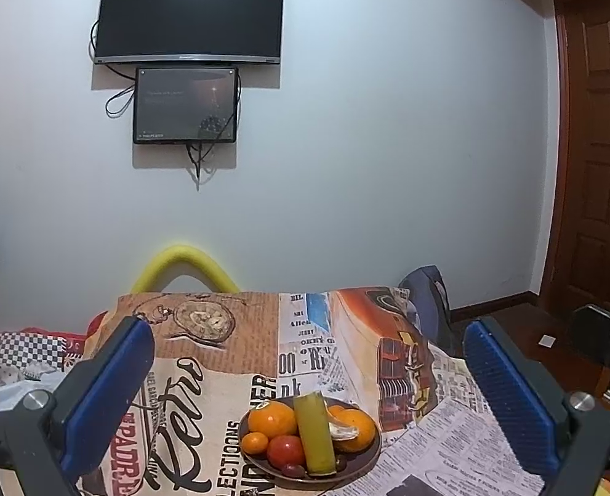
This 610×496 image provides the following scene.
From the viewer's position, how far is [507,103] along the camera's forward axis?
1.783m

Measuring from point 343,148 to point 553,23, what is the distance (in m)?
1.678

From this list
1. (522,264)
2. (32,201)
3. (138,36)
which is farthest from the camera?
(522,264)

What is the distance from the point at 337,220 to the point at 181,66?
91.2 cm

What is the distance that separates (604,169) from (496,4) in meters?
1.115

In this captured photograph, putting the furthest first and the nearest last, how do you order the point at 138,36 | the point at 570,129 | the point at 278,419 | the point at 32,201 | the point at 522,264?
the point at 522,264, the point at 570,129, the point at 32,201, the point at 138,36, the point at 278,419

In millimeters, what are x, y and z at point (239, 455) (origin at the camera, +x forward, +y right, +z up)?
(443, -87, -276)

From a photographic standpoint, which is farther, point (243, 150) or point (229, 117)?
point (243, 150)

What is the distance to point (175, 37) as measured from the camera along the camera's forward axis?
118.4cm

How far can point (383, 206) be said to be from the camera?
66.99 inches

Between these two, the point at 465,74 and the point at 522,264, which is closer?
the point at 465,74

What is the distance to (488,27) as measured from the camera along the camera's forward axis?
64.05 inches

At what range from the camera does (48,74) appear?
112.4 cm

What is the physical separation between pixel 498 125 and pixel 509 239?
689mm

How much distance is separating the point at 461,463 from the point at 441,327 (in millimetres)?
1263

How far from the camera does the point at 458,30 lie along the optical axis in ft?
5.190

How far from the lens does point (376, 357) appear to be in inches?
26.73

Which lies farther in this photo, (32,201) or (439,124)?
(439,124)

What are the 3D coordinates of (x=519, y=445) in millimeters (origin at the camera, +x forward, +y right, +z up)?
(72, 51, -49)

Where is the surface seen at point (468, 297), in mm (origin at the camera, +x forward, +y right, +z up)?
(2043, 940, -303)

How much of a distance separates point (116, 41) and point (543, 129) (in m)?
2.316

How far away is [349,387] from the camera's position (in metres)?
0.605

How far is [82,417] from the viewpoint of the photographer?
0.073 meters
